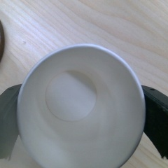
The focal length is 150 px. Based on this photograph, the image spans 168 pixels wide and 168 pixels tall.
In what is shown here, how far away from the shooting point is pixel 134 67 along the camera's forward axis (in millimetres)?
170

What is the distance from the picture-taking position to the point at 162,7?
0.174 meters

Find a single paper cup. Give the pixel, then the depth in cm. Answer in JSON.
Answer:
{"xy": [82, 112], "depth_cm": 15.1}

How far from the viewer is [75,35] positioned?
0.538ft

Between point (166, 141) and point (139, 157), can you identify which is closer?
point (166, 141)

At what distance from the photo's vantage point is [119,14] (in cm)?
17.0

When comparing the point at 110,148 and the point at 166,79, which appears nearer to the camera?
the point at 110,148

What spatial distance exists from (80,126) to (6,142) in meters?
0.075

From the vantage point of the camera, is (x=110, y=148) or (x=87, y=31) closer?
(x=110, y=148)

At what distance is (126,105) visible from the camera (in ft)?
0.312

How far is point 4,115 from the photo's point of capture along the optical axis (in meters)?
0.063

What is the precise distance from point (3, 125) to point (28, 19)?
5.28 inches

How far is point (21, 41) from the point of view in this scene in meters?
0.158

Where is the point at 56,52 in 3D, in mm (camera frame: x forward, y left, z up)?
(77, 14, 16)

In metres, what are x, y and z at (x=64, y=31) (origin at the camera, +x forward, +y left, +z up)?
(0.163, 0.021, 0.056)

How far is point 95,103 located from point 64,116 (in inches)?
1.30

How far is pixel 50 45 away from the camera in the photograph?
0.528 feet

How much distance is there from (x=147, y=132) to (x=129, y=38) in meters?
0.113
